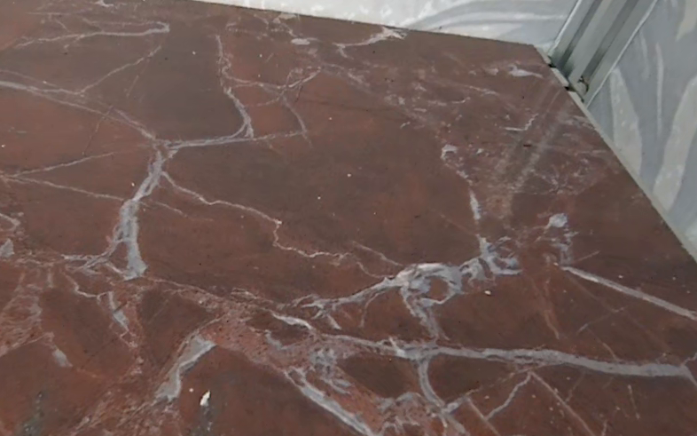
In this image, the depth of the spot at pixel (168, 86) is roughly 31.4 cm.
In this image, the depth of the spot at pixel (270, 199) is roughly 27.5 cm.
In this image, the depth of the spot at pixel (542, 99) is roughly 41.8 cm.
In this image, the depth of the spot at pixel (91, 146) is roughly 26.3 cm.
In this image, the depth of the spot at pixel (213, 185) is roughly 27.0 cm.
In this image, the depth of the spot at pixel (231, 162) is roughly 28.5 cm.
